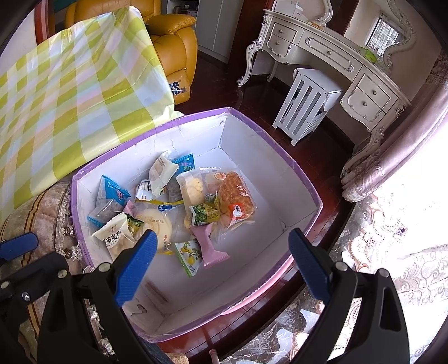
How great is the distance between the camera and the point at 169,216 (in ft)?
0.898

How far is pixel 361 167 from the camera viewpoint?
0.831 m

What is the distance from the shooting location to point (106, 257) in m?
0.191

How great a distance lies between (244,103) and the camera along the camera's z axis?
1.287 meters

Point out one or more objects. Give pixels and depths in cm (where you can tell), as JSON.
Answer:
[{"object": "patterned floor", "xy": [392, 251]}, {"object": "pink wrapper", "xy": [210, 246], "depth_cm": 23.3}, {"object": "white slatted stool", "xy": [305, 103], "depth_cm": 88.2}, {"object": "green checked cloth", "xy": [70, 92]}, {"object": "blue packet", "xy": [112, 196], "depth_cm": 23.3}, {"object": "yellow armchair", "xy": [173, 42], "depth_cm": 74.6}]

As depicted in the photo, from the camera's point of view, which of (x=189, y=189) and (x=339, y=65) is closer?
(x=189, y=189)

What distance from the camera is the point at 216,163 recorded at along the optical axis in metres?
0.371

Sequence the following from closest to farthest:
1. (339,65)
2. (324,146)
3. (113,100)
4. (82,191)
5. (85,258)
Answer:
1. (85,258)
2. (82,191)
3. (113,100)
4. (339,65)
5. (324,146)

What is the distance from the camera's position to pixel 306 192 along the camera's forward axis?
0.255m

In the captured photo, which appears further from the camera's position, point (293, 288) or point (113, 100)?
point (293, 288)

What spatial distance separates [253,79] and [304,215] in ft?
5.361

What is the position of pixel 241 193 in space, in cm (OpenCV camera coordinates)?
(3.1, 1.6, 28.8)

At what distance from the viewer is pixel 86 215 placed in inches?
7.46

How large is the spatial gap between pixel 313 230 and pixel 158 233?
0.898 m

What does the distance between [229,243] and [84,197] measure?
0.257 m

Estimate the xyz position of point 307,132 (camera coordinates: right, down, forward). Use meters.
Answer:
(0.599, -0.376, 1.093)

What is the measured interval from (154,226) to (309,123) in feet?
3.447

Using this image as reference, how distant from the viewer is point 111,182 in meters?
0.243
